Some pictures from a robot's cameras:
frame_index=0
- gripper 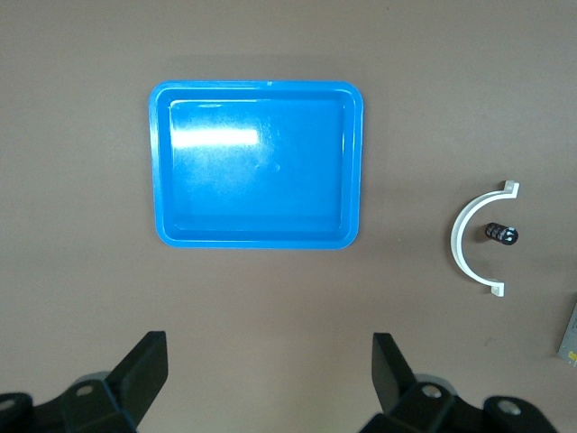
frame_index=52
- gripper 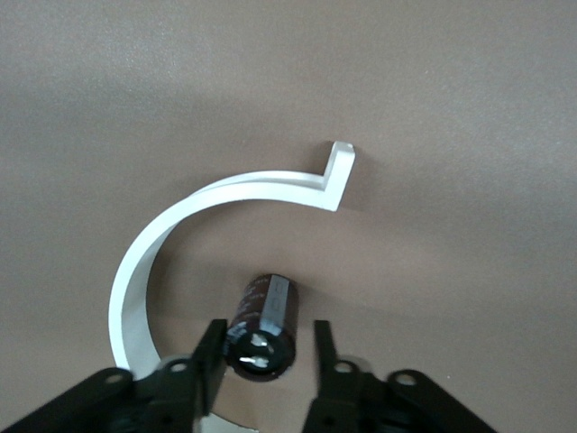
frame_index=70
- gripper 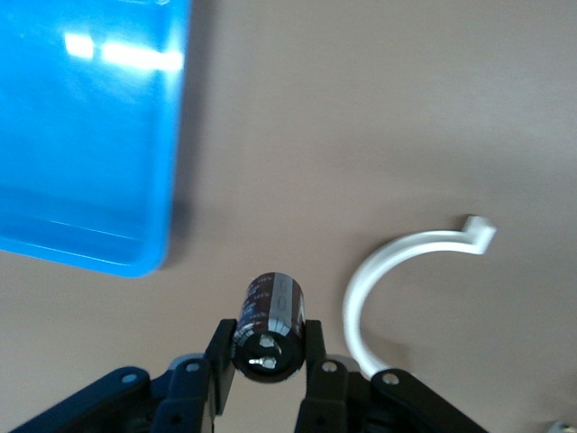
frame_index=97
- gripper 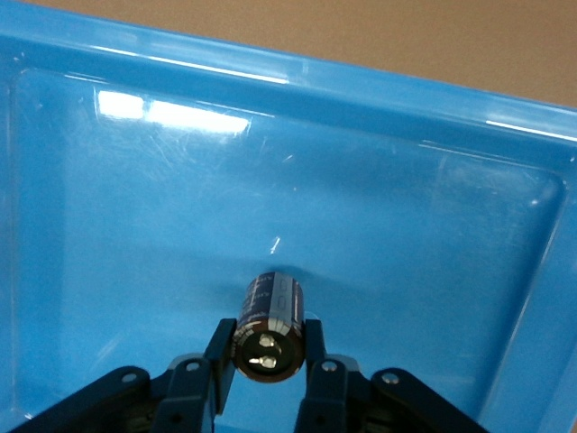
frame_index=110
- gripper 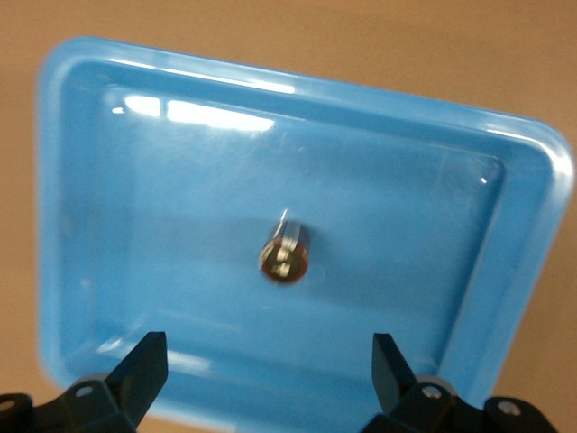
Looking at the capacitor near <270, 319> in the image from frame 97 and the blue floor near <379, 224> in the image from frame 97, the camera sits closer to the capacitor.
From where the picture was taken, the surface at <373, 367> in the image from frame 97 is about twenty centimetres away.
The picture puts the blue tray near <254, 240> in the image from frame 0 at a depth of fifty-eight centimetres.
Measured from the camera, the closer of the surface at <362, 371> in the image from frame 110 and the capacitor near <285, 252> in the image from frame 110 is the capacitor near <285, 252> in the image from frame 110.
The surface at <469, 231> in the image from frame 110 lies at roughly twenty-four centimetres from the camera.
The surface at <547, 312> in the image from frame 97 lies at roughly eighteen centimetres from the camera.
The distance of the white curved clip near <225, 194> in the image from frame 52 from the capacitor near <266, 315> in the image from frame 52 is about five centimetres.
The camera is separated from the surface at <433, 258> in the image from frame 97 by nineteen centimetres.
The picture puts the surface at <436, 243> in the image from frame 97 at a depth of eighteen centimetres.
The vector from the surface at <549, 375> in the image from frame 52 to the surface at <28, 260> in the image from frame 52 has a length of twenty-eight centimetres.
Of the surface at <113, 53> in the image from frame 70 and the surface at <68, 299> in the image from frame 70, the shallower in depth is the surface at <113, 53> in the image from frame 70.
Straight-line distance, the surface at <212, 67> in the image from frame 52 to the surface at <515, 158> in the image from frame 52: fourteen centimetres.
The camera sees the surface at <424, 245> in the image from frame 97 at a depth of eighteen centimetres.
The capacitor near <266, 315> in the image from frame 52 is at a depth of fourteen centimetres.
